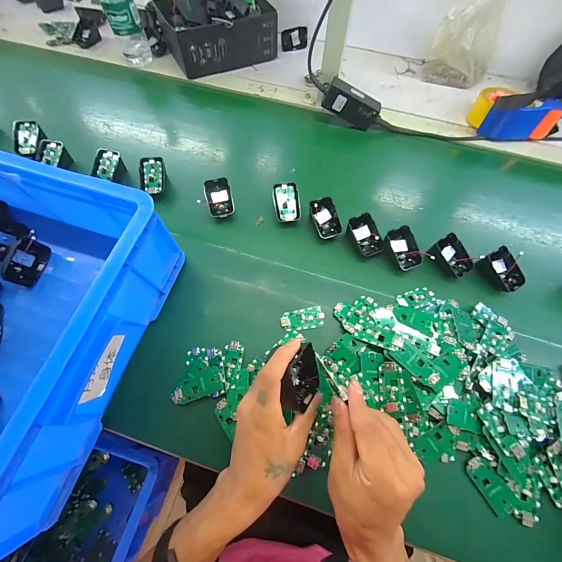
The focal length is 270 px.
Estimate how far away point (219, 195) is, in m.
0.468
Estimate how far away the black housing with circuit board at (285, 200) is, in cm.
47.9
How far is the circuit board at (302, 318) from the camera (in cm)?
40.5
